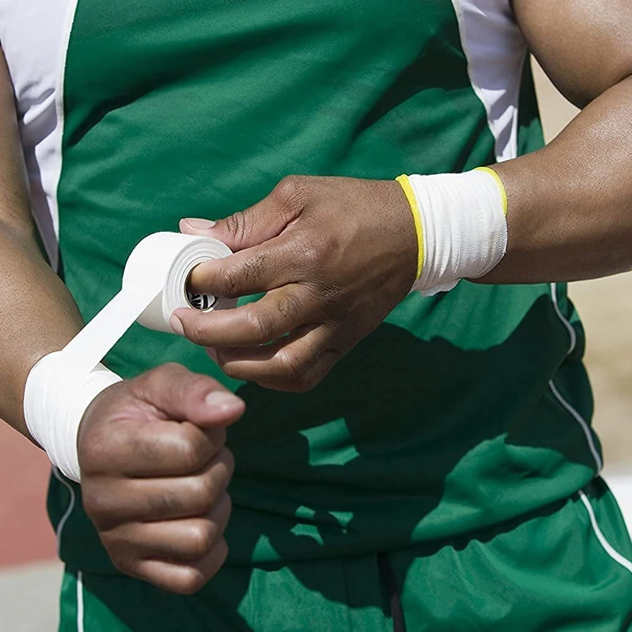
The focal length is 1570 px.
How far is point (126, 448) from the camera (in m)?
0.889
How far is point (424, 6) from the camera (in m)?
1.163
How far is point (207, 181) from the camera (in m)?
1.177
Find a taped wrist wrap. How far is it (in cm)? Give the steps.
Pixel: (457, 225)
Opposite edges: (447, 290), (466, 172)
Apparent size = √((466 - 447)² + (290 - 172)²) = 120 px
True size ≈ 8.0 cm
Depth = focal length × true size / apparent size = 1570 × 8.0 / 120 = 104.7 cm
